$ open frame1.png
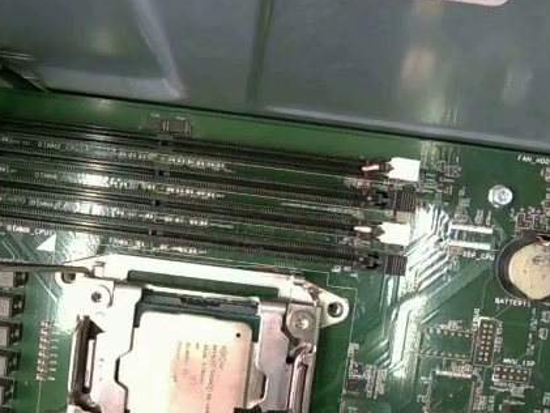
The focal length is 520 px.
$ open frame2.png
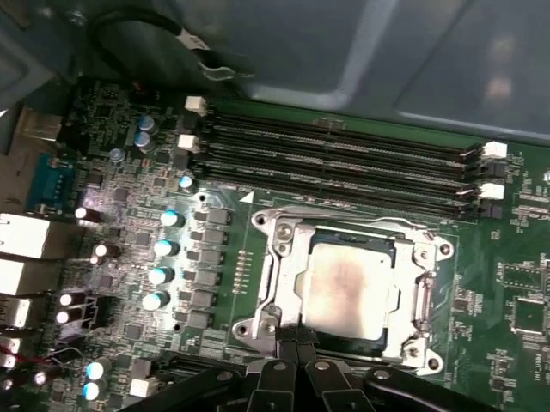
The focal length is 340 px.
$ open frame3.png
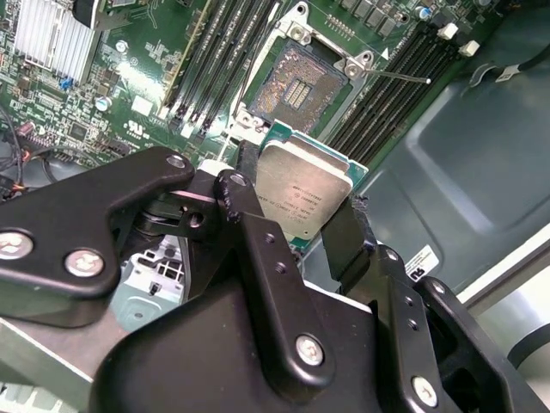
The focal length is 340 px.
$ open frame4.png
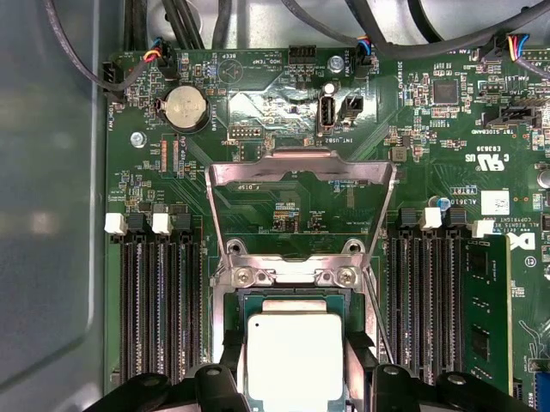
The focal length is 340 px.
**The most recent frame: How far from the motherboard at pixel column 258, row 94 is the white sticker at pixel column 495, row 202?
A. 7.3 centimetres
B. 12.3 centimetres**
B

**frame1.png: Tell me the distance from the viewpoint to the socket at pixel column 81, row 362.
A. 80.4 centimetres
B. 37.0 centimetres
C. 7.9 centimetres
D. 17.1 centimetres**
D

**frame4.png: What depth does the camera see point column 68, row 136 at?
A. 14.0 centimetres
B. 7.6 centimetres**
A

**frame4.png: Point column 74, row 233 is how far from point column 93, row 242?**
1.3 centimetres

